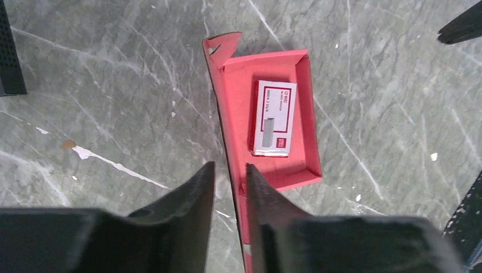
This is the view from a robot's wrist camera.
Query: What is the depth value of the small red-and-white carton at (275,93)?
Result: Around 23 centimetres
Query: Give me the longest visible dimension of the small red-and-white carton at (275,93).
Result: Around 7 centimetres
Query: Can you estimate how wide the small red-and-white carton at (275,93) actually is?
Result: Around 4 centimetres
Query: From this vantage point, how far off is the shallow red tray at (291,172)?
Result: Around 26 centimetres
Query: What is the Euclidean distance between the small red-and-white carton at (275,93) and the shallow red tray at (291,172)?
Result: Around 9 centimetres
